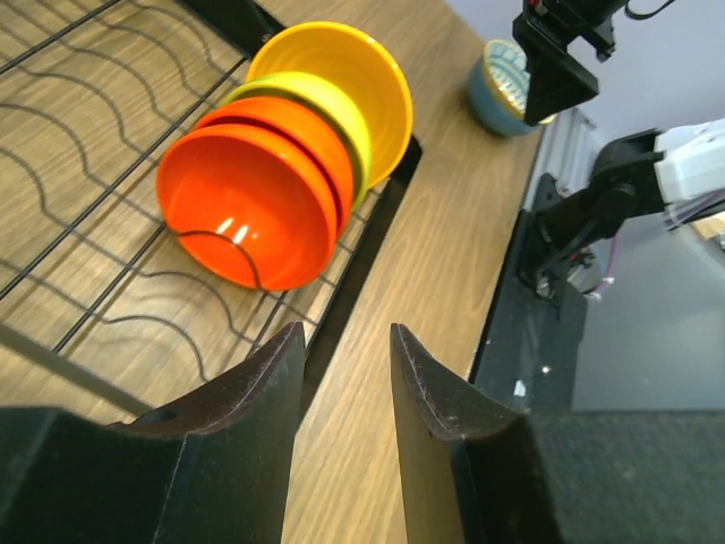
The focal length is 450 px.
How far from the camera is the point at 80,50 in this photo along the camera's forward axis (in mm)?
320

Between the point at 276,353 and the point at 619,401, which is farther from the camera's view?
the point at 619,401

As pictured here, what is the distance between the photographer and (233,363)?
29.8cm

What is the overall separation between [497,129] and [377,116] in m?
0.286

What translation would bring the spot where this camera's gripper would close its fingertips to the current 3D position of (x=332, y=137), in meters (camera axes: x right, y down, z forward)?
(-0.014, -0.104, 0.120)

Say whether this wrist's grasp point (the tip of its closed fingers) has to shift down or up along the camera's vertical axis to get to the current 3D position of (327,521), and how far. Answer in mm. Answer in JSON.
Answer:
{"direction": "down", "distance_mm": 144}

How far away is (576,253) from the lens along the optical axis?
536mm

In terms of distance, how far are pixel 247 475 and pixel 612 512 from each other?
63 mm

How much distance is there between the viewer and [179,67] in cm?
36.0

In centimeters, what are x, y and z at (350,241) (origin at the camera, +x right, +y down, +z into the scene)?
(-1.3, -3.1, 38.6)

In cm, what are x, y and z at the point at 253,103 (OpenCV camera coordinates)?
(-6.5, -10.1, 25.6)

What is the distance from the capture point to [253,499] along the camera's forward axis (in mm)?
80

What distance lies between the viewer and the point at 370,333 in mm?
365

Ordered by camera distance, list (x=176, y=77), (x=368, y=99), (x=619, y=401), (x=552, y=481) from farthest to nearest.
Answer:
(x=619, y=401) → (x=176, y=77) → (x=368, y=99) → (x=552, y=481)

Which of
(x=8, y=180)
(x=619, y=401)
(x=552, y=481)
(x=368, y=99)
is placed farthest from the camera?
(x=619, y=401)

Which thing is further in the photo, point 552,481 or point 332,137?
point 332,137

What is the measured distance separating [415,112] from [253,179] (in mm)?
294

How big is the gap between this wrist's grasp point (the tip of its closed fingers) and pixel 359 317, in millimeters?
216

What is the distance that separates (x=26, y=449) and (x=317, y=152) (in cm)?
23.3

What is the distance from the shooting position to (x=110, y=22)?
0.342 metres

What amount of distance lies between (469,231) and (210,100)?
11.16 inches

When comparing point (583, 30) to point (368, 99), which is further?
point (583, 30)

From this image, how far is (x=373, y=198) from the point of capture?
419 millimetres

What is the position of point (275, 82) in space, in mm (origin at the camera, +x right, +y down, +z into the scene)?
(-54, -118, 267)

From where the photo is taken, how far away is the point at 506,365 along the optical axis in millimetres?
435

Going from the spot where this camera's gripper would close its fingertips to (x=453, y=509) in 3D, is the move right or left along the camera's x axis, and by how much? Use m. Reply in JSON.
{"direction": "right", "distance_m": 0.017}
